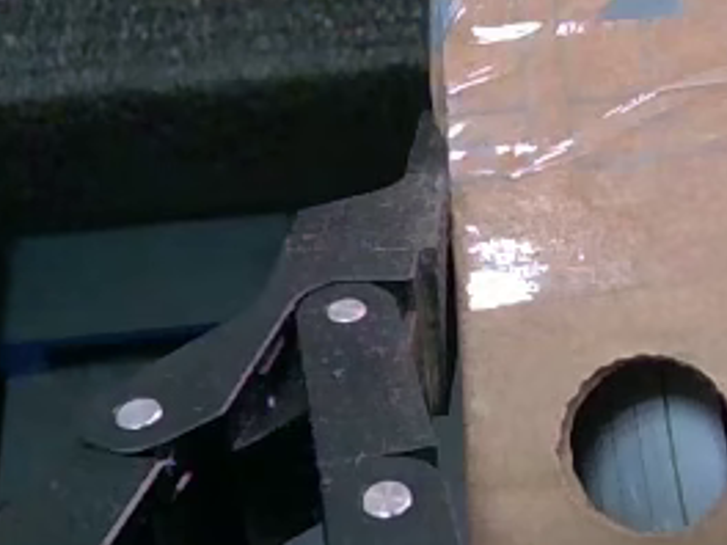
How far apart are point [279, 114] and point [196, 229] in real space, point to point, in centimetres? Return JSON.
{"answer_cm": 7}
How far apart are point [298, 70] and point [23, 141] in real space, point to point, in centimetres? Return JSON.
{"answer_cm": 9}
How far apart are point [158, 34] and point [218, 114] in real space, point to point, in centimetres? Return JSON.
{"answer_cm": 3}
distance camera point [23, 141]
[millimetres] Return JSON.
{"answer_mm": 404}
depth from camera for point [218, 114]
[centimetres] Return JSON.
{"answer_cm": 40}
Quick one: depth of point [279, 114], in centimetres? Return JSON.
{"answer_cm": 40}
